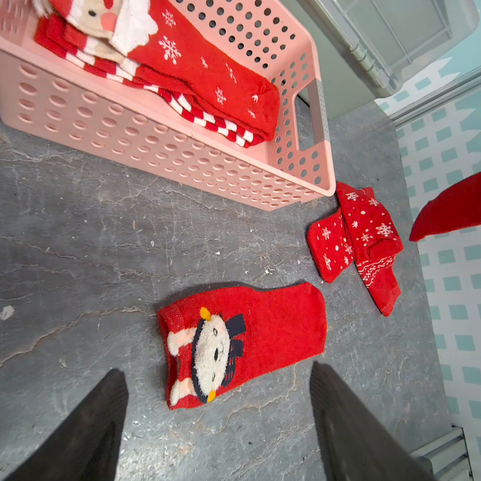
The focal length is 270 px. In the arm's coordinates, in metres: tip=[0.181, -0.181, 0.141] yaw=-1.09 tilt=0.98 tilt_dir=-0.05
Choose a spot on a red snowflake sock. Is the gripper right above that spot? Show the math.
Red snowflake sock: pixel (372, 233)
Spot straight below the gripper: (107, 359)
Error right in the image ≈ 0.400 m
Error up in the image ≈ 0.162 m
Image right, in the arm's axes = (cos(yaw), sin(yaw)) = (cos(-1.09), sin(-1.09)) = (0.462, -0.887)
Image up, in the arm's axes = (-sin(yaw), cos(yaw)) = (0.887, 0.462)
Move = error right · image right + error up · image up = 0.400 · (0.462, -0.887) + 0.162 · (0.887, 0.462) = (0.328, -0.280) m
New position = tip + move = (0.181, -0.181) + (0.328, -0.280) = (0.509, -0.461) m
Distance to move = √(0.328² + (-0.280)²) = 0.431 m
Lined up (within 0.02 m)? 0.431 ≥ 0.02, so no
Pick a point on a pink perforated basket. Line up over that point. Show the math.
Pink perforated basket: pixel (73, 107)
Spot straight below the gripper: (107, 359)
Error right in the image ≈ -0.054 m
Error up in the image ≈ 0.139 m
Image right, in the arm's axes = (cos(yaw), sin(yaw)) = (cos(-1.09), sin(-1.09)) = (0.462, -0.887)
Image up, in the arm's axes = (-sin(yaw), cos(yaw)) = (0.887, 0.462)
Move = error right · image right + error up · image up = -0.054 · (0.462, -0.887) + 0.139 · (0.887, 0.462) = (0.098, 0.112) m
New position = tip + move = (0.181, -0.181) + (0.098, 0.112) = (0.279, -0.069) m
Distance to move = √(0.098² + 0.112²) = 0.149 m
Lined up already (within 0.02 m)? 0.149 ≥ 0.02, so no
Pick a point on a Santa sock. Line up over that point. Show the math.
Santa sock: pixel (235, 333)
Spot straight below the gripper: (107, 359)
Error right in the image ≈ 0.110 m
Error up in the image ≈ 0.016 m
Image right, in the arm's axes = (cos(yaw), sin(yaw)) = (cos(-1.09), sin(-1.09)) = (0.462, -0.887)
Image up, in the arm's axes = (-sin(yaw), cos(yaw)) = (0.887, 0.462)
Move = error right · image right + error up · image up = 0.110 · (0.462, -0.887) + 0.016 · (0.887, 0.462) = (0.065, -0.090) m
New position = tip + move = (0.181, -0.181) + (0.065, -0.090) = (0.246, -0.271) m
Distance to move = √(0.065² + (-0.090)²) = 0.111 m
Lined up already (within 0.02 m)? 0.111 ≥ 0.02, so no
